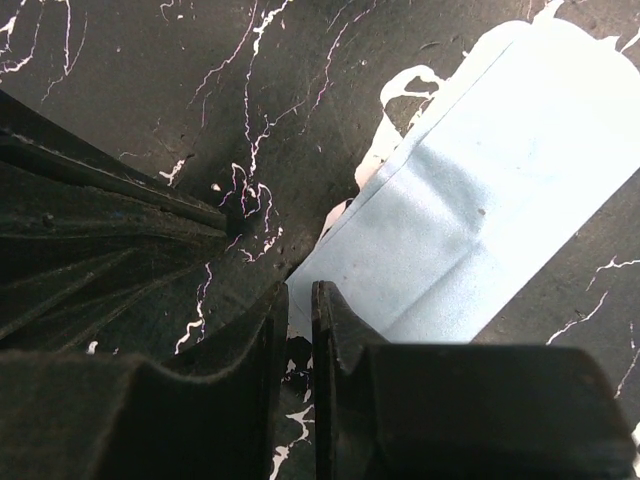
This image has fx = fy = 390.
Query: How much further from the camera does pixel (611, 195) appear to be than pixel (5, 244)?
1) 0.053 meters
2) 0.092 meters
Result: 1
Query: between pixel (19, 137) and pixel (473, 169) which is further from camera
1) pixel (473, 169)
2) pixel (19, 137)
Result: 1
Query: If I'm looking through this camera, how far away is pixel (12, 320)?
1) 0.087 meters
2) 0.150 meters
3) 0.051 meters
Result: 1
